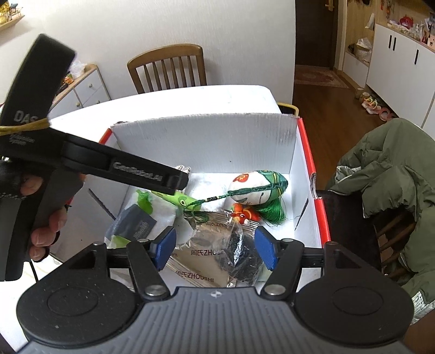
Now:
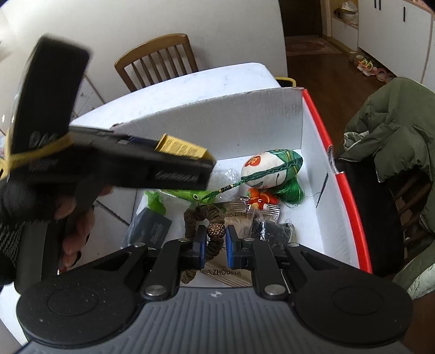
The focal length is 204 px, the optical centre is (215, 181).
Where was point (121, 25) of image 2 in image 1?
[141, 25]
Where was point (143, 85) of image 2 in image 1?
[151, 89]
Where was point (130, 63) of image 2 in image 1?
[142, 65]
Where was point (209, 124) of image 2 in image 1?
[206, 137]
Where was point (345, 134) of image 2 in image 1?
[338, 167]
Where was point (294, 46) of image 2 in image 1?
[304, 74]
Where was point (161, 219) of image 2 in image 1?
[146, 218]
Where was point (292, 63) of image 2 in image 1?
[299, 91]
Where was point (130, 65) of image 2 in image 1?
[141, 67]
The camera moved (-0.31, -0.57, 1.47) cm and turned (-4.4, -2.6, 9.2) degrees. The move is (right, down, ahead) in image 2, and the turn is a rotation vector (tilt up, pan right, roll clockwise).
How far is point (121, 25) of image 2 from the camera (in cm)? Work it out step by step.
Same point in image 1: (141, 25)
Lens distortion: too large to triangulate
Depth ≈ 81.2 cm
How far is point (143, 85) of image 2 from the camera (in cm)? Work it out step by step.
Same point in image 1: (151, 89)
Lens distortion: too large to triangulate
Depth ≈ 106.8 cm
